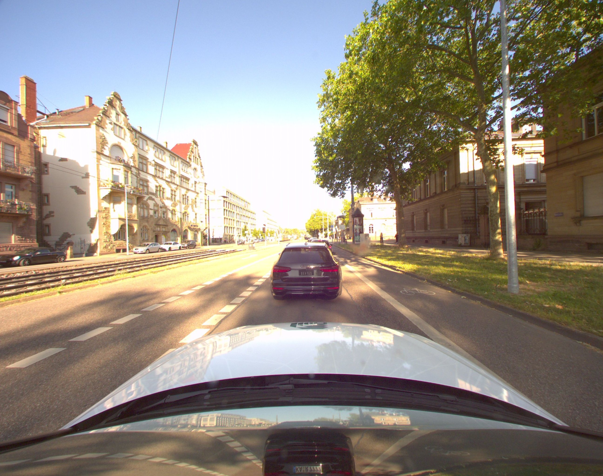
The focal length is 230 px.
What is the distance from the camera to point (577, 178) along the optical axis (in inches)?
459

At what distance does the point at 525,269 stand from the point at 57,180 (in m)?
43.8

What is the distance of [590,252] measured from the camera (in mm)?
11142

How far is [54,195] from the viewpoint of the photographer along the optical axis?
27835mm

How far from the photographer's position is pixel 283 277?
17.5ft

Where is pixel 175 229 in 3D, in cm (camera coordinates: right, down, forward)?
(-2549, -136, 4400)

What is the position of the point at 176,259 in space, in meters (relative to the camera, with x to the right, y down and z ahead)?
(-10.99, 1.92, 19.13)

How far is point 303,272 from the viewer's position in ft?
17.3

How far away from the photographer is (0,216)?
18765mm

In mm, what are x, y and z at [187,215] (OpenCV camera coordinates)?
(-25548, -4514, 48920)

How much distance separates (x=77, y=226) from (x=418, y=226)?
42.6m

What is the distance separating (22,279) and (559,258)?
2471 centimetres

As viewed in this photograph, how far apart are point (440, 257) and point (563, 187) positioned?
24.8ft

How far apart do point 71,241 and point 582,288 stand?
1637 inches

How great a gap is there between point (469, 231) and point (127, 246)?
3818 cm

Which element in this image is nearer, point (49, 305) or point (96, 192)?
point (49, 305)

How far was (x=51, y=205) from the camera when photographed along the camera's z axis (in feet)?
91.3

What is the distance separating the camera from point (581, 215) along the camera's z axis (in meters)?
11.6

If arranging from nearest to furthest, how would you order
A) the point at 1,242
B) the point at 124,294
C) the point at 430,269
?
1. the point at 124,294
2. the point at 430,269
3. the point at 1,242

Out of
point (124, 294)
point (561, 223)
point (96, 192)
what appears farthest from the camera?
point (96, 192)

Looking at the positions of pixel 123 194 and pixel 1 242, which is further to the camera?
pixel 123 194

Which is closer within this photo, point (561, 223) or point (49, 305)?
point (49, 305)

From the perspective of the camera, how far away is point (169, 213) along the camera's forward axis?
42.2 m
